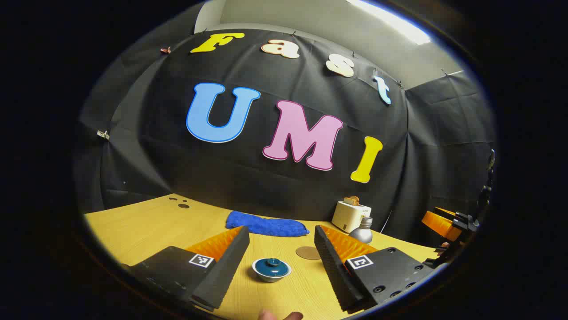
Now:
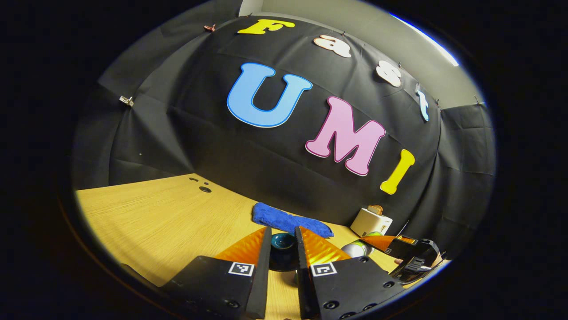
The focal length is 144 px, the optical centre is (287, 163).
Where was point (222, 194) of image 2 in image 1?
[200, 208]
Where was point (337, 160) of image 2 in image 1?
[297, 160]
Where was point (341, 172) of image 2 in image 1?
[303, 170]
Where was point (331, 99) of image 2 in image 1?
[280, 103]
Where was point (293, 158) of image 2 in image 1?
[255, 166]
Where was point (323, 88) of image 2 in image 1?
[272, 94]
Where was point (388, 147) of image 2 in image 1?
[348, 137]
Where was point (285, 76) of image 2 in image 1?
[234, 90]
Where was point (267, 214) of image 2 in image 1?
[239, 220]
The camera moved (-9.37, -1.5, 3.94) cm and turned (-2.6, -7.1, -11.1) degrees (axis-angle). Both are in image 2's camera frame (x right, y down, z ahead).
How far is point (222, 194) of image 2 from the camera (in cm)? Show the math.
In image 1: (200, 208)
Lens distortion: too large to triangulate
Estimated depth ~ 56.9 cm
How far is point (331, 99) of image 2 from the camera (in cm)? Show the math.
In image 1: (280, 103)
Lens distortion: too large to triangulate
Estimated depth ~ 60.1 cm
